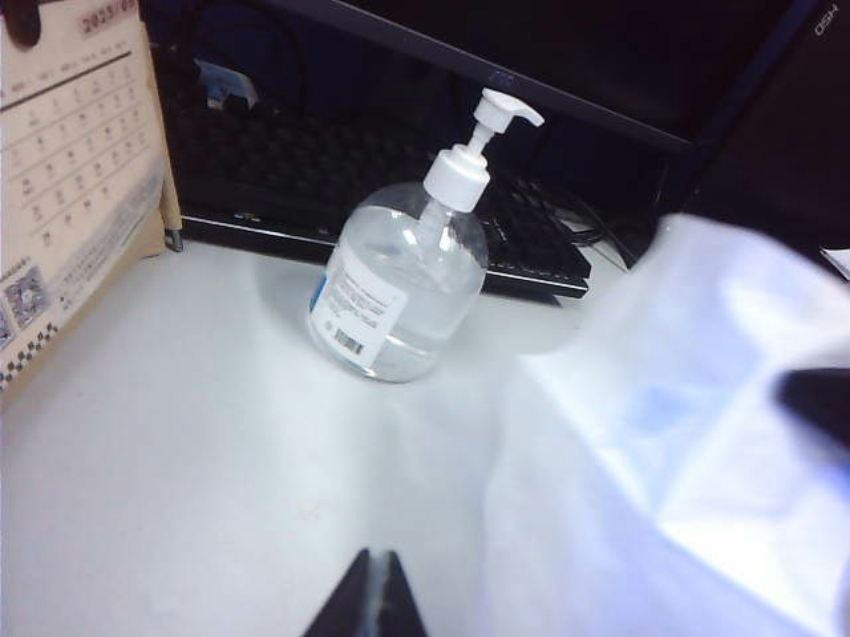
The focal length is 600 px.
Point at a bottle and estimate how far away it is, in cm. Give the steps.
Pixel: (405, 271)
Endpoints: (359, 372), (489, 90)
Span in pixels = √((489 − 359)² + (372 − 90)²) = 311 px
Real span ≈ 16.3 cm
Distance from the camera = focal length × real span ÷ span in pixels = 600 × 16.3 ÷ 311 = 31.4 cm
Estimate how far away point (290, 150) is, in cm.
43.3
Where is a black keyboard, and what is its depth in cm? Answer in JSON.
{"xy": [272, 179], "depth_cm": 39.4}
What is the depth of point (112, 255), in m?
0.28
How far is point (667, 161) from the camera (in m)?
0.68
